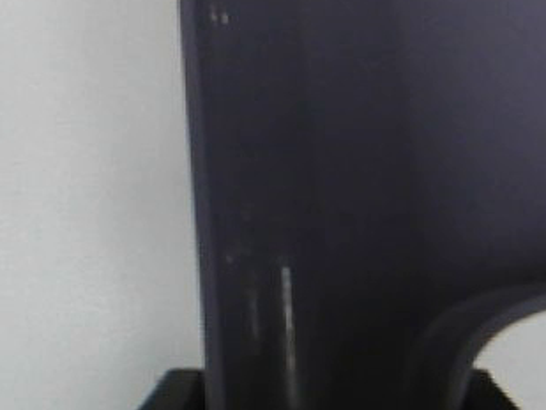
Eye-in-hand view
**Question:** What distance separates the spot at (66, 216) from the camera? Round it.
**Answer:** 20 cm, roughly.

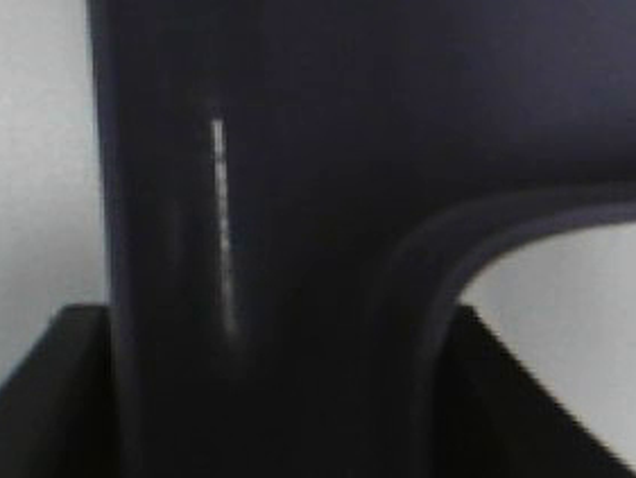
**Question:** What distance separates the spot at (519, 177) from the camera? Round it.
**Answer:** 12 cm, roughly.

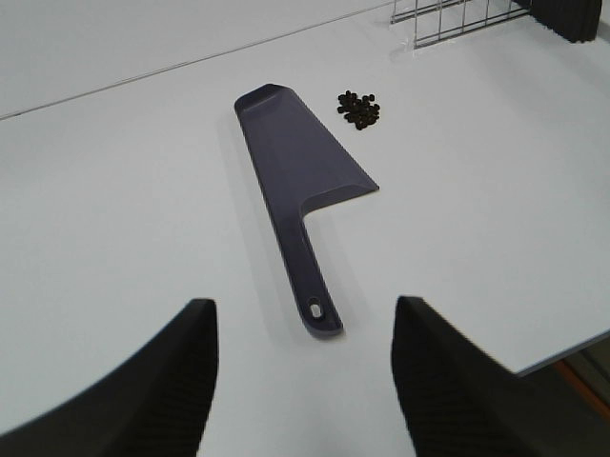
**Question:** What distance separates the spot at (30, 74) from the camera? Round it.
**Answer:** 72 cm, roughly.

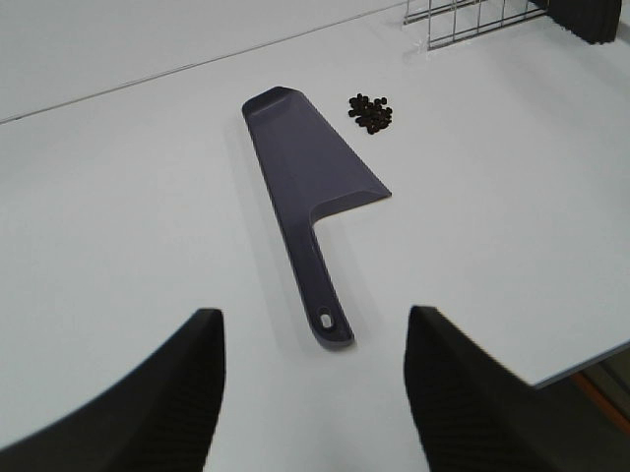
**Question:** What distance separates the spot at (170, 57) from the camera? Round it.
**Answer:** 71 cm, roughly.

